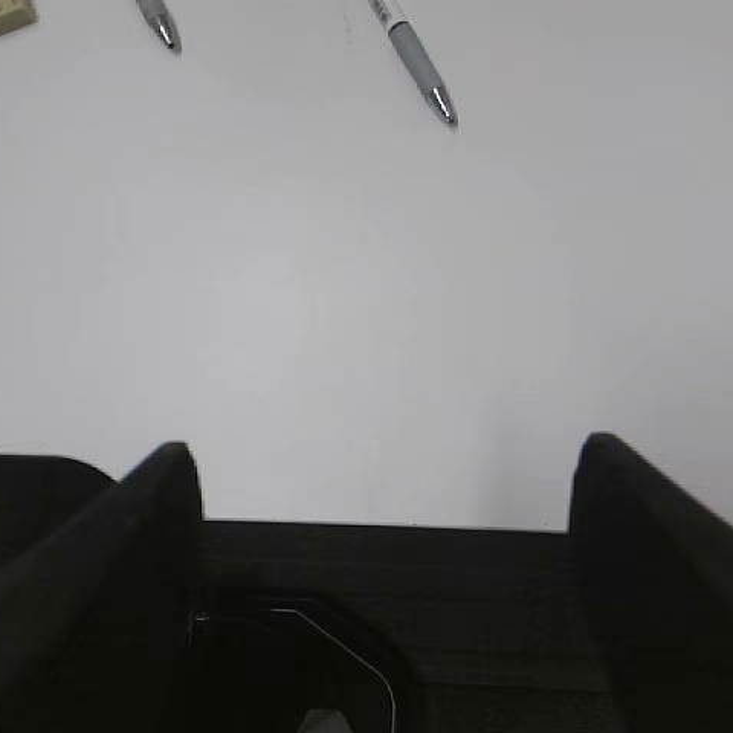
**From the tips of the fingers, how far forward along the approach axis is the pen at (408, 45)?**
roughly 10.8 in

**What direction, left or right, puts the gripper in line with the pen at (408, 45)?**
right

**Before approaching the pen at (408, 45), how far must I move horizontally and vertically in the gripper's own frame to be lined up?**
right 0.6 in; up 2.1 in

